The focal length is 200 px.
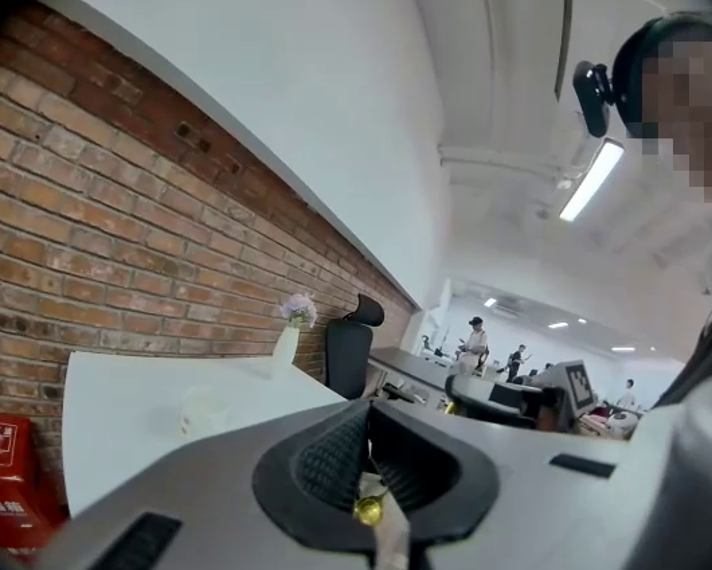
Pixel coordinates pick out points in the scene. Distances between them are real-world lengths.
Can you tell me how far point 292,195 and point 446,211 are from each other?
2.658 metres

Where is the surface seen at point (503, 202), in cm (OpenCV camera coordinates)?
(209.9, -123.7, 243.2)

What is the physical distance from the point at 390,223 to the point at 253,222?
33.66 inches

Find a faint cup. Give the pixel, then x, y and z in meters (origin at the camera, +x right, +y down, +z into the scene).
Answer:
(202, 410), at (-0.384, 0.300, 0.382)

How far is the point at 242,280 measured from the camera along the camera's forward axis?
69.5cm

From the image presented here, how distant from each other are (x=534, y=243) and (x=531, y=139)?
195.1 centimetres

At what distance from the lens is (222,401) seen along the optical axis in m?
0.452

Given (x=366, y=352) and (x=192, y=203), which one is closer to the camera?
(x=192, y=203)

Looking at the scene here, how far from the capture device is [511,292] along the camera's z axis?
9.100ft

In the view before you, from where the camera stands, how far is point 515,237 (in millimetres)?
2831

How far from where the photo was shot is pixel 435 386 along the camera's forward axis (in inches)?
57.10

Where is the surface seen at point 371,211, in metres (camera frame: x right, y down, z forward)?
(0.079, -0.391, 1.052)

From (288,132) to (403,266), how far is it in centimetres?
138.3

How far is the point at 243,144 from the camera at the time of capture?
1.680ft

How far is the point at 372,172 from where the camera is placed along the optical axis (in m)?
0.963

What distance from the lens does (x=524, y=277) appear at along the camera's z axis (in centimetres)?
270.9

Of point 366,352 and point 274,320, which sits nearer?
point 274,320
